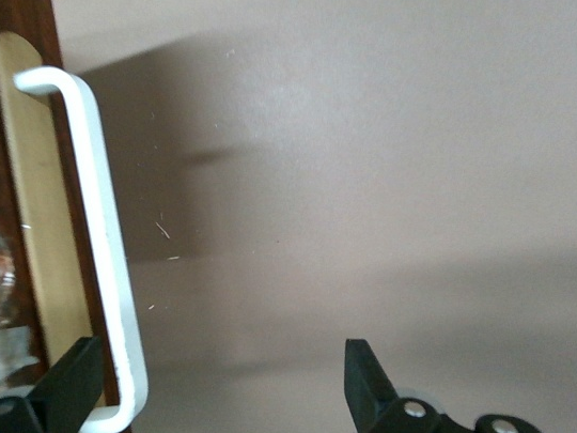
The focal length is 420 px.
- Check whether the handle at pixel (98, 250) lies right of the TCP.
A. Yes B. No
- B
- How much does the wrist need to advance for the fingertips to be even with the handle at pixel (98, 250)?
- 10 millimeters
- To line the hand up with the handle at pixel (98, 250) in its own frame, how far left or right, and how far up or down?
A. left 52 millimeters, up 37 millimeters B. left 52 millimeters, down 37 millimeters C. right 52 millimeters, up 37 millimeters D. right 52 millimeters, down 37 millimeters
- A
